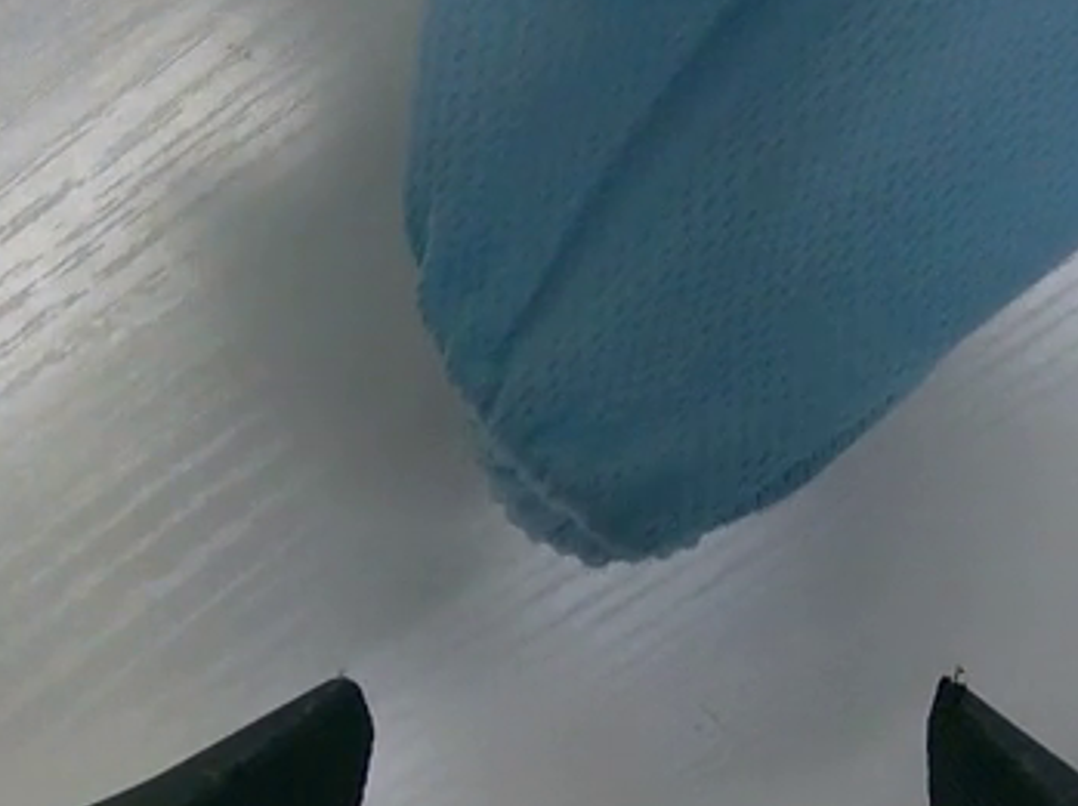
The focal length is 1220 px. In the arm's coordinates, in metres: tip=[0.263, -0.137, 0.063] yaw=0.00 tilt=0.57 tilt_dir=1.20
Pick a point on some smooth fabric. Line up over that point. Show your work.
Smooth fabric: at (783, 91)
Going straight down, the gripper lands at: (579, 554)
Error right in the picture ~ 0.011 m
Error up in the picture ~ 0.070 m
Picture right, in the arm's axes = (cos(yaw), sin(yaw)) = (cos(0.00), sin(0.00)) = (1.000, 0.000)
Picture up, in the arm's axes = (-sin(yaw), cos(yaw)) = (0.000, 1.000)
Move = error right * picture right + error up * picture up = 0.011 * (1.000, 0.000) + 0.070 * (0.000, 1.000) = (0.011, 0.070) m
New position = tip + move = (0.263, -0.137) + (0.011, 0.070) = (0.274, -0.067) m
Length of the move = sqrt(0.011**2 + 0.070**2) = 0.071 m
Lined up already (within 0.02 m)? 0.071 >= 0.02, so no
